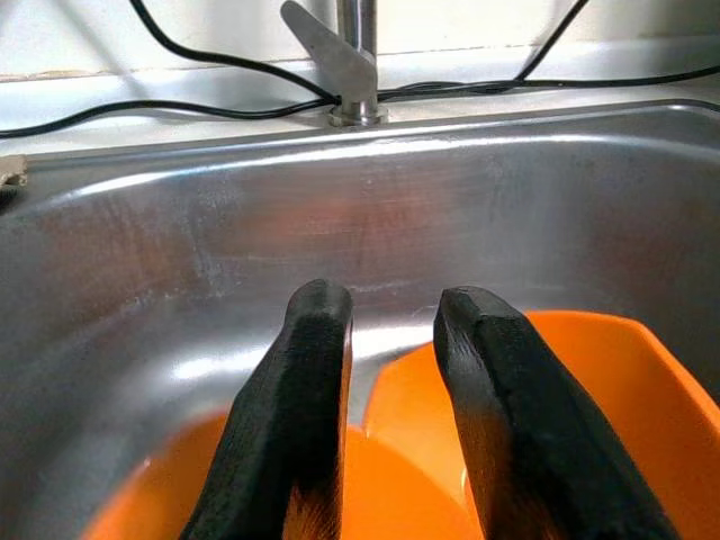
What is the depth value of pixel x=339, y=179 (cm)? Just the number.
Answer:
32.9
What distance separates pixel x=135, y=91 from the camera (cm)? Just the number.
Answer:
35.8
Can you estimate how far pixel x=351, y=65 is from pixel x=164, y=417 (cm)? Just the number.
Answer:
28.2
